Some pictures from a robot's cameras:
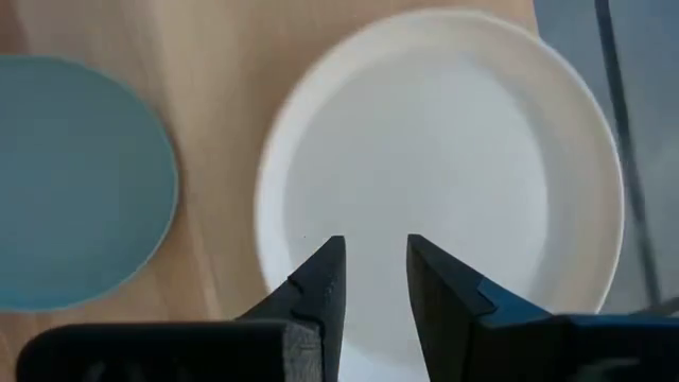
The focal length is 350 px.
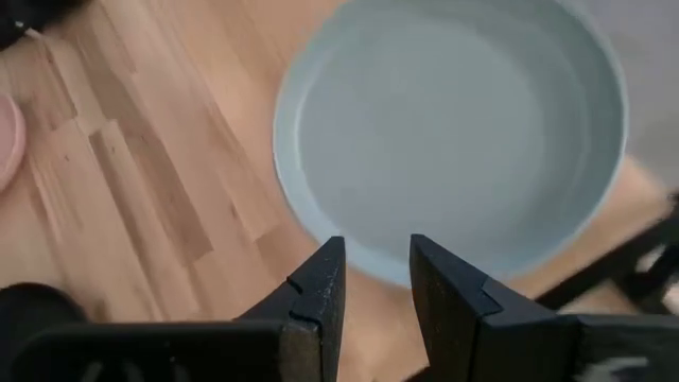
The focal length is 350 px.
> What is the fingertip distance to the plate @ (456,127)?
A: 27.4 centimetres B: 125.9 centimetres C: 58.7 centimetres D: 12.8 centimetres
D: 12.8 centimetres
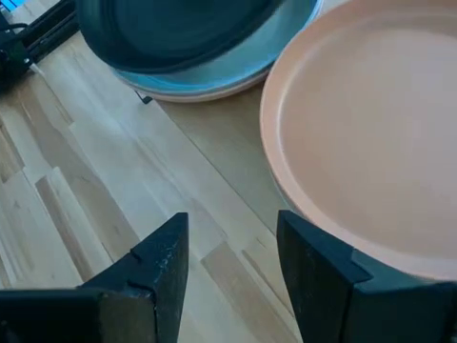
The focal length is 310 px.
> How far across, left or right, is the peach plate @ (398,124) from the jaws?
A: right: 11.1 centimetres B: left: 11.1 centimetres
A: right: 11.1 centimetres
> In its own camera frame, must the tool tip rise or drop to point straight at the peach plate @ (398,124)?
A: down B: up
B: up
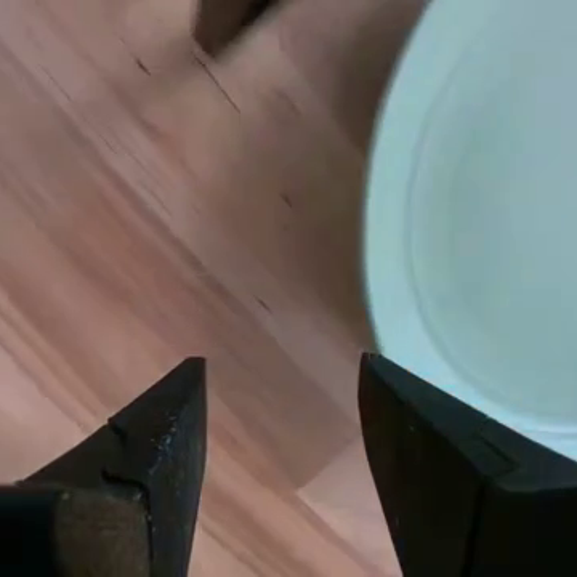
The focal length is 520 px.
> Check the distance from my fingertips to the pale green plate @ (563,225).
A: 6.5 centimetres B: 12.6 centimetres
B: 12.6 centimetres
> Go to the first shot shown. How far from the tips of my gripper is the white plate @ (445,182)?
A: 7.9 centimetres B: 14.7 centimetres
A: 7.9 centimetres
